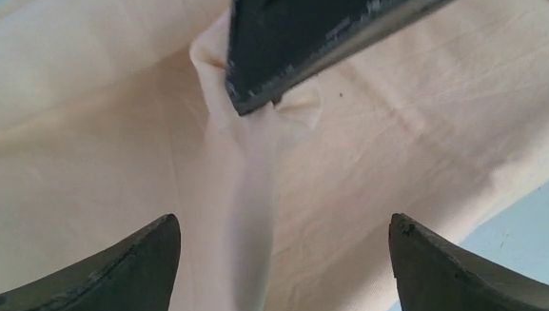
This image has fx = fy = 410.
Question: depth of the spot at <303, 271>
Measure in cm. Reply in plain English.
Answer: The z-distance from the camera to the spot at <303, 271> is 20.8 cm.

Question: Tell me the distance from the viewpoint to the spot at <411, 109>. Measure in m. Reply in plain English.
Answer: The camera sees the spot at <411, 109> at a depth of 0.253 m.

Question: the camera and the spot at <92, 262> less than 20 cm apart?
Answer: Yes.

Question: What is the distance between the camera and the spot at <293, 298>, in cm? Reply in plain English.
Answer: The camera sees the spot at <293, 298> at a depth of 20.1 cm.

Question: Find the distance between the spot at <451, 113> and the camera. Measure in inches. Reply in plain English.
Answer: Measured from the camera, the spot at <451, 113> is 9.5 in away.

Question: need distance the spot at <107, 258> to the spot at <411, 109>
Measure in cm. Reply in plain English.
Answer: The real-world distance between the spot at <107, 258> and the spot at <411, 109> is approximately 20.4 cm.

